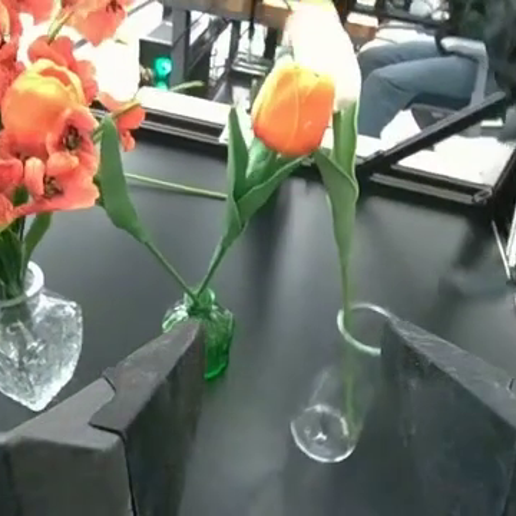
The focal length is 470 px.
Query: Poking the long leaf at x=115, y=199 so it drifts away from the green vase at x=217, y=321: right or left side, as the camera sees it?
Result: right
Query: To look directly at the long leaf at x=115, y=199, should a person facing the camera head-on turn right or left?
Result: right
